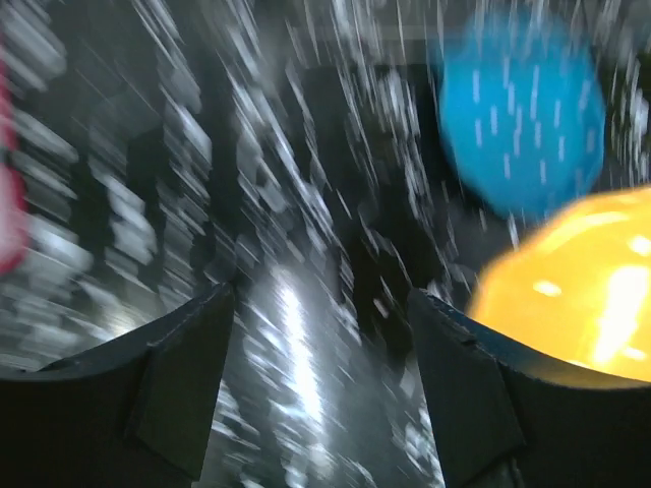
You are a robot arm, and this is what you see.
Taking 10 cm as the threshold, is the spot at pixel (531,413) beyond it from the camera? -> no
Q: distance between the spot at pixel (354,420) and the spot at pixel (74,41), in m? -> about 0.377 m
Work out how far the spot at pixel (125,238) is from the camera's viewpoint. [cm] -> about 30.0 cm
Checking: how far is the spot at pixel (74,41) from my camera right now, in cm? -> about 30.1 cm
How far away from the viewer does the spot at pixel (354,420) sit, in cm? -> about 33.8 cm
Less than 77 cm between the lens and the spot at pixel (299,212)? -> yes
